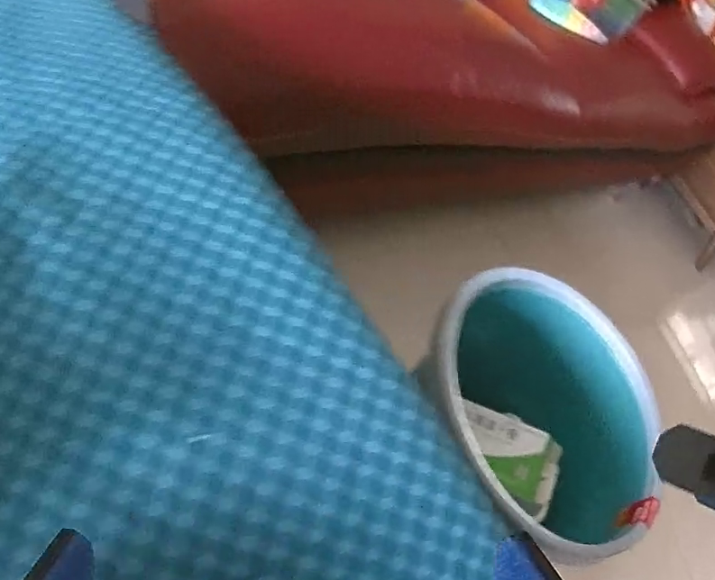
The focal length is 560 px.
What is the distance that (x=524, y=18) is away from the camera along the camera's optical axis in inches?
39.16

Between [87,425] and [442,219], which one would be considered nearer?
[87,425]

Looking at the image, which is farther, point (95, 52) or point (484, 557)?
point (95, 52)

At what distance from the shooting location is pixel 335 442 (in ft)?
0.72

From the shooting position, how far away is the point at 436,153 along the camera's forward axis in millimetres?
805

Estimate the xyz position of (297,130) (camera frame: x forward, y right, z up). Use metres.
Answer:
(0.583, -0.060, 0.174)

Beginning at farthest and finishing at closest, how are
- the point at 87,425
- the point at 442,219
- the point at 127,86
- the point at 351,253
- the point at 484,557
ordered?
the point at 442,219 > the point at 351,253 > the point at 127,86 > the point at 484,557 > the point at 87,425

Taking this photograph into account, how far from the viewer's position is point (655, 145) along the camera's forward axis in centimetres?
125.1

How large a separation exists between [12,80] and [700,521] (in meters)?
1.41

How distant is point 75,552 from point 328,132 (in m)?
0.57

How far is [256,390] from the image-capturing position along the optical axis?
21.8cm

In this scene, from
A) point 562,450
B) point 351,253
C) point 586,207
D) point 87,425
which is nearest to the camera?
point 87,425

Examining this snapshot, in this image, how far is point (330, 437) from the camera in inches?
8.67

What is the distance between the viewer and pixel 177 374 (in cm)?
20.8

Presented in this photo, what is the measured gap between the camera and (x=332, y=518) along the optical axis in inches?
7.85

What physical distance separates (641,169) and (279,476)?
152.3cm

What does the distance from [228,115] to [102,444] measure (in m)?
0.41

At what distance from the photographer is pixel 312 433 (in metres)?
0.22

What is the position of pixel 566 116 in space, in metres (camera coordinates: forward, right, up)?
(0.894, 0.366, 0.313)

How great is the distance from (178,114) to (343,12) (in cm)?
43.0

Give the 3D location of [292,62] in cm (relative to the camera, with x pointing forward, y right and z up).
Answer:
(56.1, -6.3, 24.7)

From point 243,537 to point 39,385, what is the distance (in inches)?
3.80

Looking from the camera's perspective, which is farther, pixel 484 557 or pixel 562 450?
pixel 562 450
